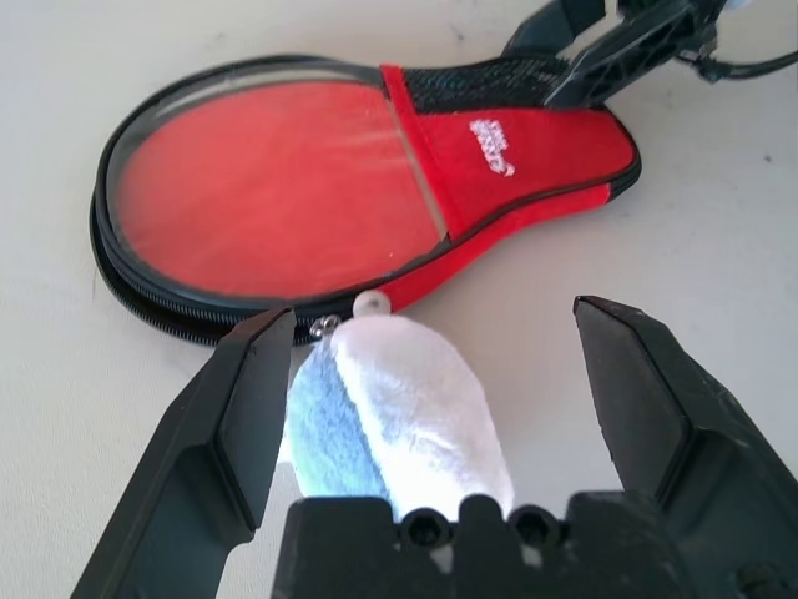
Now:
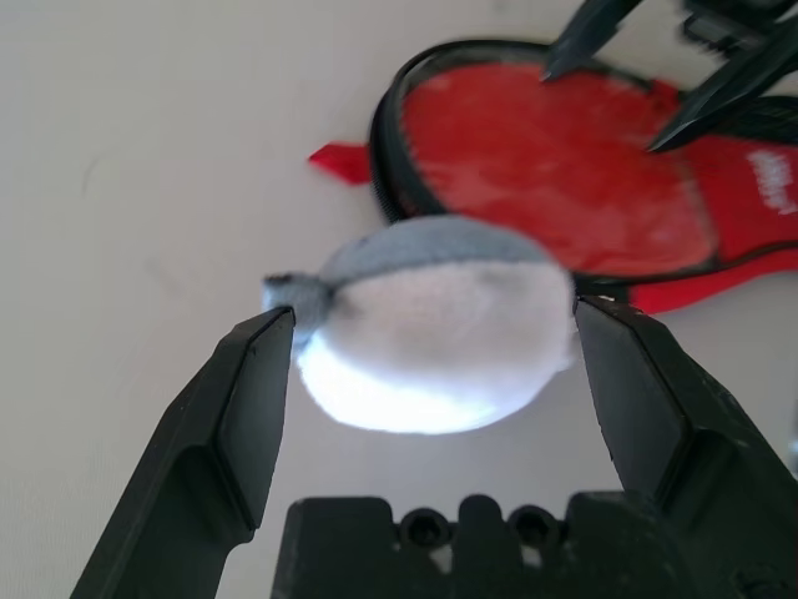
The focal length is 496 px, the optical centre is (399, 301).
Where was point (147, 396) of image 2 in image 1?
hidden
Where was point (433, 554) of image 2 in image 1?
on the gripper
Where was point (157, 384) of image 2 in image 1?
hidden
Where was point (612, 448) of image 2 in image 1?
on the gripper
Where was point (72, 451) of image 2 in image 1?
hidden
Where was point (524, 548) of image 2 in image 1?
on the gripper
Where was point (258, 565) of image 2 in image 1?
out of view
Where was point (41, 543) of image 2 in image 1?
out of view
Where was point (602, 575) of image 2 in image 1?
on the gripper
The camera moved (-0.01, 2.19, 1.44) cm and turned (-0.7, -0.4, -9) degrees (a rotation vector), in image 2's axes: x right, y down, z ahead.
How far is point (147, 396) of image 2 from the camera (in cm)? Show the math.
Match in image 1: hidden, so can't triangulate
Depth by eye ≈ 17.0 cm
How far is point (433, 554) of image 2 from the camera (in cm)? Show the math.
Match in image 1: it moves with the camera, so can't triangulate
Depth by eye ≈ 5.8 cm
